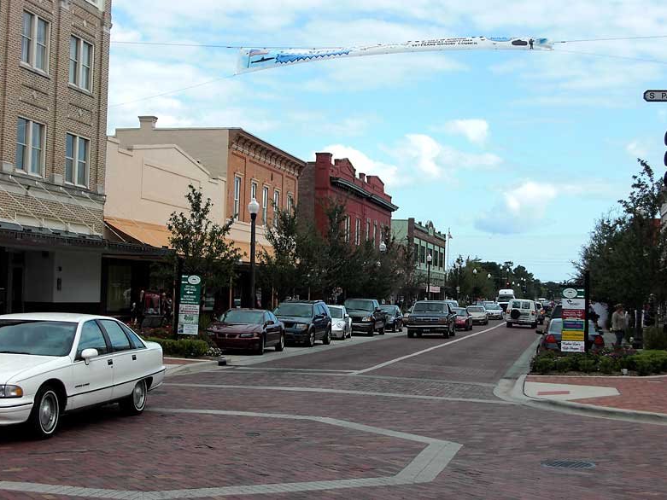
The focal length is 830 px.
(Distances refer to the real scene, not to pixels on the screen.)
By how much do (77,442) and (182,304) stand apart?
13366 mm

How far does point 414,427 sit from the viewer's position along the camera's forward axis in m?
12.3

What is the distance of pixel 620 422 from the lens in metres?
13.2

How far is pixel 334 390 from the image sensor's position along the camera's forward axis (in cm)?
1691

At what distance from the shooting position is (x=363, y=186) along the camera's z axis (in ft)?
221

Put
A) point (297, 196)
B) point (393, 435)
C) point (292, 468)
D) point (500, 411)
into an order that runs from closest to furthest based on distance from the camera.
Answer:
point (292, 468)
point (393, 435)
point (500, 411)
point (297, 196)

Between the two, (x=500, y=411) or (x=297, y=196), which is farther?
(x=297, y=196)

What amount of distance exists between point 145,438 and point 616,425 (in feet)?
23.6

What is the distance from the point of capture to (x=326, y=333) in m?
33.3

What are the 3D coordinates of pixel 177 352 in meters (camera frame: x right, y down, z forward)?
(-4.28, 2.82, 22.75)

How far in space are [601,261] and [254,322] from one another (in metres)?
25.3

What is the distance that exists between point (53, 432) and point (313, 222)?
1330 inches

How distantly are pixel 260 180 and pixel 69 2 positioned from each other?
1875cm

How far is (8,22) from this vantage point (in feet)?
87.2

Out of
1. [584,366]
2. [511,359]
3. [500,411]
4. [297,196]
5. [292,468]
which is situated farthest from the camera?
[297,196]

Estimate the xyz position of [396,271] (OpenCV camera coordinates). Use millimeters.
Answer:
(4451, 1534, 58520)

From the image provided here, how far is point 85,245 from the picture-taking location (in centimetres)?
2563

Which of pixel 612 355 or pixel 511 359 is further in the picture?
pixel 511 359

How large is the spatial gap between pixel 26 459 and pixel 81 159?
2371 centimetres

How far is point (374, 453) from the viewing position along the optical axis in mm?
10038

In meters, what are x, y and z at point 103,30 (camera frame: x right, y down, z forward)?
(-8.95, -8.57, 32.40)

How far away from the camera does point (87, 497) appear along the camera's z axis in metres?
7.39

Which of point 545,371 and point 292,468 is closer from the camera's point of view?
point 292,468
